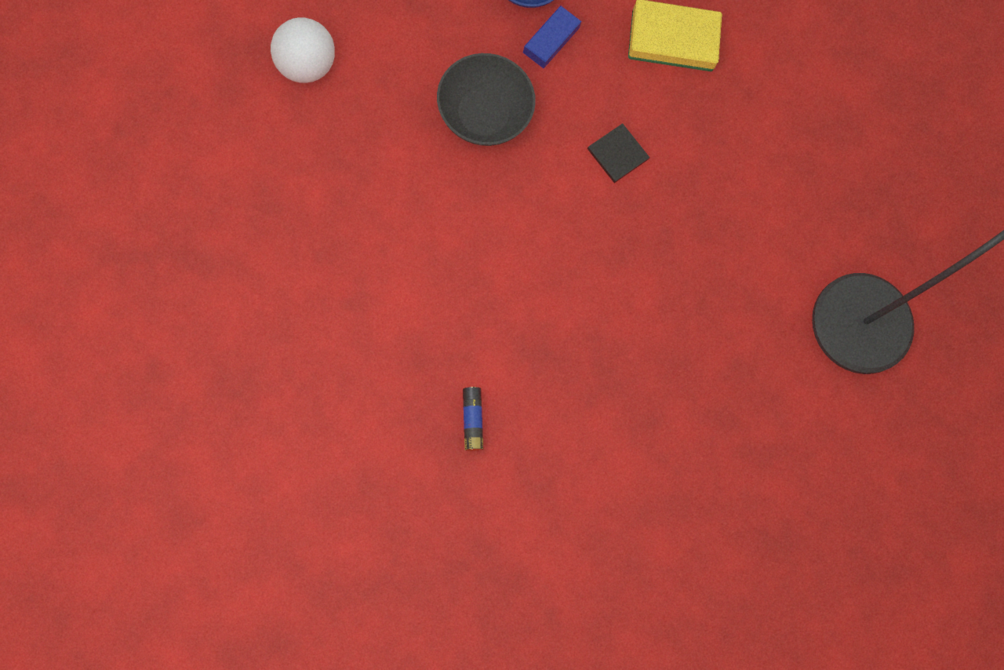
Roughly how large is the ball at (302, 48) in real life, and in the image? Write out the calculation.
Actual size ≈ 7.1 cm
Edges: (302, 18), (302, 81)
Size in pixels = 81 - 18 = 63 px
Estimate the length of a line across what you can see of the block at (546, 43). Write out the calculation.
Actual size ≈ 7.8 cm
Edges: (532, 59), (572, 14)
Size in pixels = √((572 - 532)² + (59 - 14)²) = 60 px
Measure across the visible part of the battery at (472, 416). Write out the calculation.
Actual size ≈ 7.1 cm
Edges: (471, 387), (474, 450)
Size in pixels = √((474 - 471)² + (450 - 387)²) = 63 px
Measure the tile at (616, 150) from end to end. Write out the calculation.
Actual size ≈ 5.5 cm
Edges: (604, 135), (632, 170)
Size in pixels = √((632 - 604)² + (170 - 135)²) = 45 px
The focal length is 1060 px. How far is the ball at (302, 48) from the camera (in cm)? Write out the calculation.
Distance from the camera = focal length × actual size / size in pixels = 1060 × 7.1 / 63 = 119.5 cm
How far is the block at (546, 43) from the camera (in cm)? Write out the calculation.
Distance from the camera = focal length × actual size / size in pixels = 1060 × 7.8 / 60 = 137.8 cm
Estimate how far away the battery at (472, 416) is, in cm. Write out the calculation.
Distance from the camera = focal length × actual size / size in pixels = 1060 × 7.1 / 63 = 119.5 cm
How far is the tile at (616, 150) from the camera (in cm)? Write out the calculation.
Distance from the camera = focal length × actual size / size in pixels = 1060 × 5.5 / 45 = 129.6 cm
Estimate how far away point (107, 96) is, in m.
1.256
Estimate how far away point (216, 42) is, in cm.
128.5
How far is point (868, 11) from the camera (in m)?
1.379
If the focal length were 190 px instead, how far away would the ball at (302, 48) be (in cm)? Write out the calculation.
Distance from the camera = focal length × actual size / size in pixels = 190 × 7.1 / 63 = 21.4 cm
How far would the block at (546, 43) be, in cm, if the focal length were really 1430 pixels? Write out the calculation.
Distance from the camera = focal length × actual size / size in pixels = 1430 × 7.8 / 60 = 185.9 cm
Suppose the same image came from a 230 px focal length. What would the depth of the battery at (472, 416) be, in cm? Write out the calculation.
Distance from the camera = focal length × actual size / size in pixels = 230 × 7.1 / 63 = 25.9 cm
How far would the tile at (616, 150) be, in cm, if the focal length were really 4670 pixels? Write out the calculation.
Distance from the camera = focal length × actual size / size in pixels = 4670 × 5.5 / 45 = 570.8 cm
